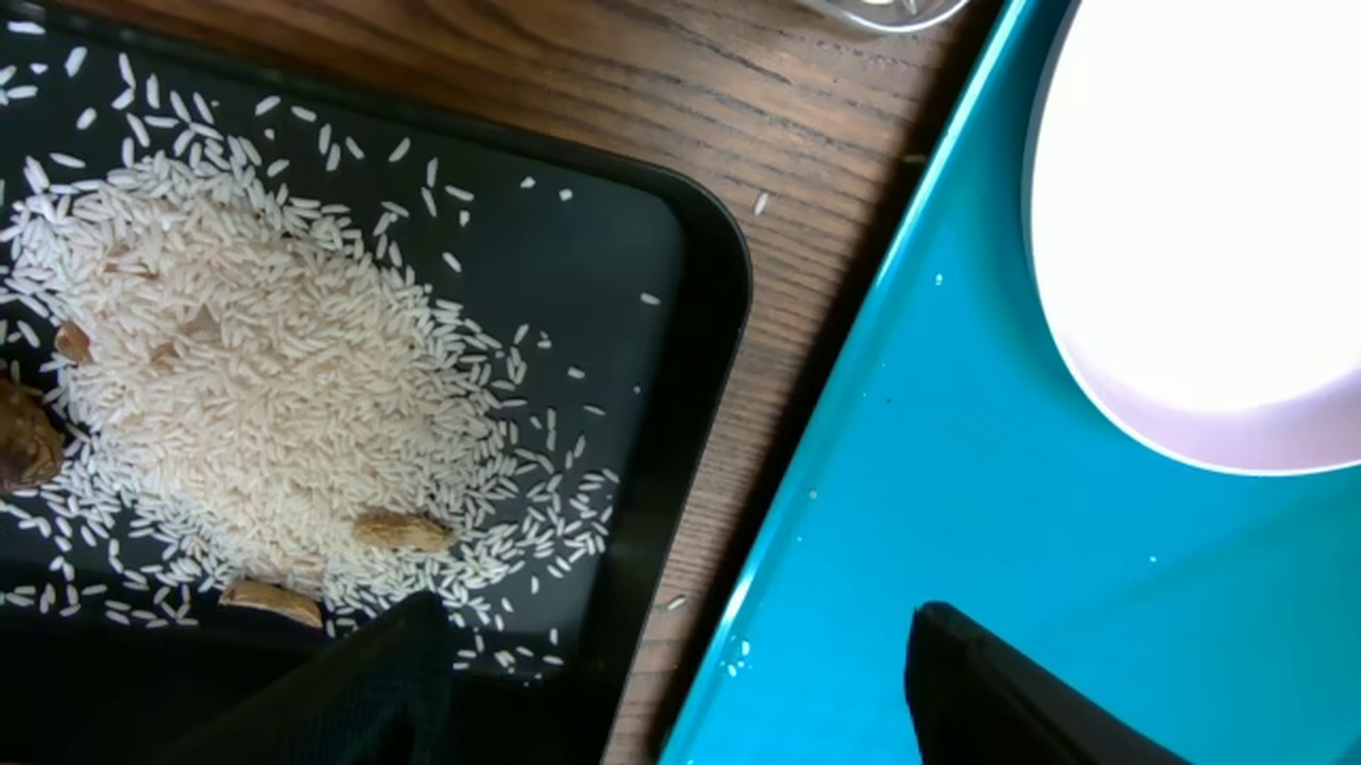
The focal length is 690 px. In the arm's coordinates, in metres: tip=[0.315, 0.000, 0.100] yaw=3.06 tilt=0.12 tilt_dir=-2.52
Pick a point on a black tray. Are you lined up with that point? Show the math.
Black tray: at (564, 258)
Where the gripper would land: (644, 368)
Gap right in the picture ≈ -0.020 m
Gap up in the picture ≈ 0.031 m
Picture right, in the arm's axes = (cos(yaw), sin(yaw)) = (cos(3.06), sin(3.06)) = (-0.997, 0.082)
Picture up, in the arm's axes = (-sin(yaw), cos(yaw)) = (-0.082, -0.997)
Move = gap right × picture right + gap up × picture up = -0.020 × (-0.997, 0.082) + 0.031 × (-0.082, -0.997) = (0.017, -0.033) m
Target = tip + move = (0.315, 0.000) + (0.017, -0.033) = (0.332, -0.033) m
Distance to move = √(0.017² + (-0.033)²) = 0.037 m
Lined up (within 0.02 m)? 0.037 ≥ 0.02, so no
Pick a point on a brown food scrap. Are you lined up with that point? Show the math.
Brown food scrap: at (247, 593)
Where the gripper would land: (644, 368)
Gap right in the picture ≈ -0.119 m
Gap up in the picture ≈ -0.068 m
Picture right, in the arm's axes = (cos(yaw), sin(yaw)) = (cos(3.06), sin(3.06)) = (-0.997, 0.082)
Picture up, in the arm's axes = (-sin(yaw), cos(yaw)) = (-0.082, -0.997)
Move = gap right × picture right + gap up × picture up = -0.119 × (-0.997, 0.082) + (-0.068) × (-0.082, -0.997) = (0.124, 0.058) m
Target = tip + move = (0.315, 0.000) + (0.124, 0.058) = (0.439, 0.058) m
Distance to move = √(0.124² + 0.058²) = 0.137 m
Lined up (within 0.02 m)? 0.137 ≥ 0.02, so no
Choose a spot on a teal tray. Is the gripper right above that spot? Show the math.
Teal tray: at (1160, 572)
Where the gripper would land: (644, 368)
Gap right in the picture ≈ 0.179 m
Gap up in the picture ≈ -0.082 m
Picture right, in the arm's axes = (cos(yaw), sin(yaw)) = (cos(3.06), sin(3.06)) = (-0.997, 0.082)
Picture up, in the arm's axes = (-sin(yaw), cos(yaw)) = (-0.082, -0.997)
Move = gap right × picture right + gap up × picture up = 0.179 × (-0.997, 0.082) + (-0.082) × (-0.082, -0.997) = (-0.172, 0.096) m
Target = tip + move = (0.315, 0.000) + (-0.172, 0.096) = (0.143, 0.096) m
Distance to move = √((-0.172)² + 0.096²) = 0.197 m
Lined up (within 0.02 m)? 0.197 ≥ 0.02, so no
